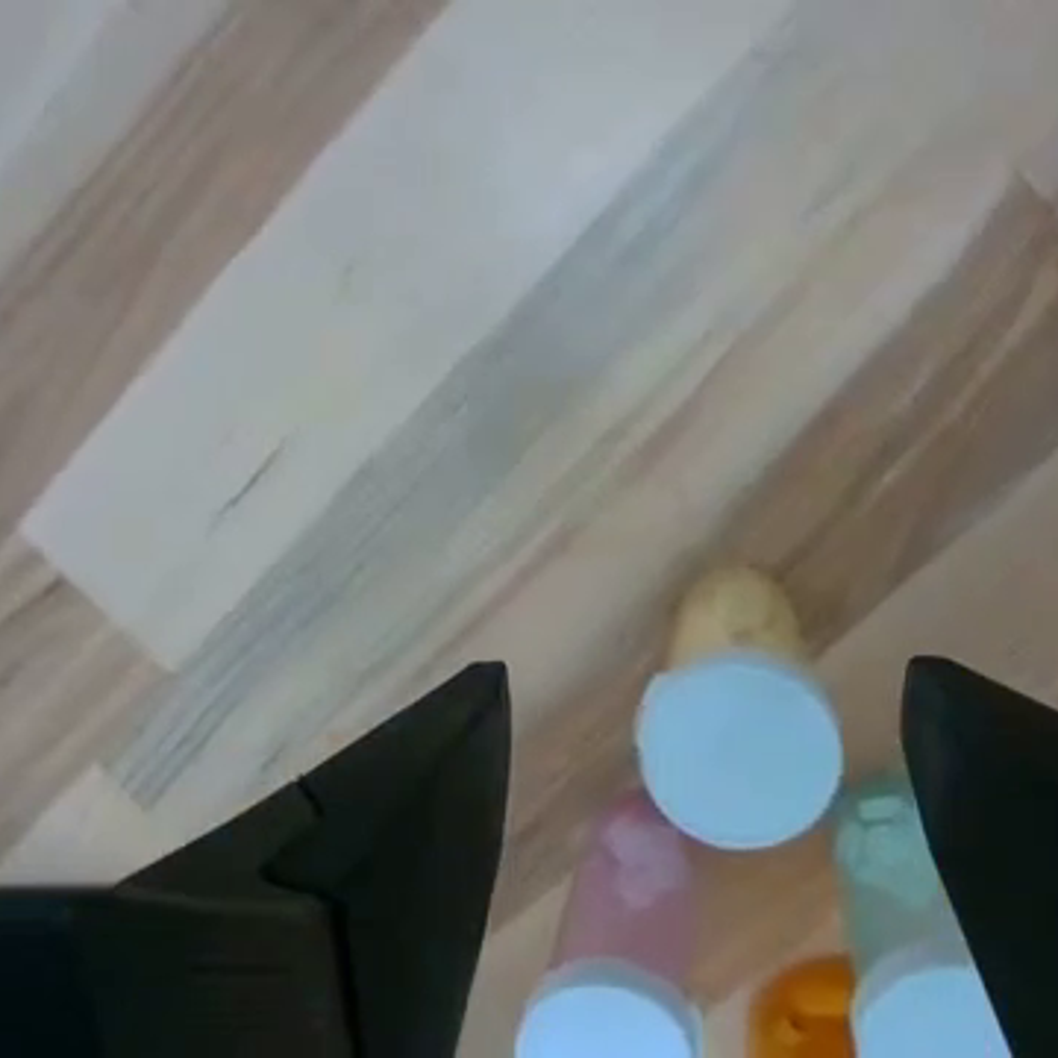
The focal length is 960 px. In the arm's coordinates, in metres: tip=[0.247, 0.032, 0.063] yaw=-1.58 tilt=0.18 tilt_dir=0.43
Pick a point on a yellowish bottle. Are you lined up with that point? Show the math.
Yellowish bottle: pixel (739, 730)
Where the gripper would land: (705, 664)
Offset right in the image: about 0.004 m
Offset up in the image: about -0.008 m
Image right, in the arm's axes = (cos(yaw), sin(yaw)) = (cos(-1.58), sin(-1.58)) = (-0.009, -1.000)
Image up, in the arm's axes = (-sin(yaw), cos(yaw)) = (1.000, -0.009)
Move = offset right * image right + offset up * image up = 0.004 * (-0.009, -1.000) + (-0.008) * (1.000, -0.009) = (-0.008, -0.004) m
New position = tip + move = (0.247, 0.032) + (-0.008, -0.004) = (0.239, 0.028) m
Length of the move = sqrt((-0.008)^2 + (-0.004)^2) = 0.009 m
Lined up (within 0.02 m)? 0.009 < 0.02, so yes
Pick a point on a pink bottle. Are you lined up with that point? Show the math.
Pink bottle: pixel (615, 947)
Where the gripper would land: (705, 664)
Offset right in the image: about -0.013 m
Offset up in the image: about -0.049 m
Image right, in the arm's axes = (cos(yaw), sin(yaw)) = (cos(-1.58), sin(-1.58)) = (-0.009, -1.000)
Image up, in the arm's axes = (-sin(yaw), cos(yaw)) = (1.000, -0.009)
Move = offset right * image right + offset up * image up = -0.013 * (-0.009, -1.000) + (-0.049) * (1.000, -0.009) = (-0.049, 0.013) m
New position = tip + move = (0.247, 0.032) + (-0.049, 0.013) = (0.198, 0.045) m
Length of the move = sqrt((-0.049)^2 + 0.013^2) = 0.051 m
Lined up (within 0.02 m)? 0.051 >= 0.02, so no
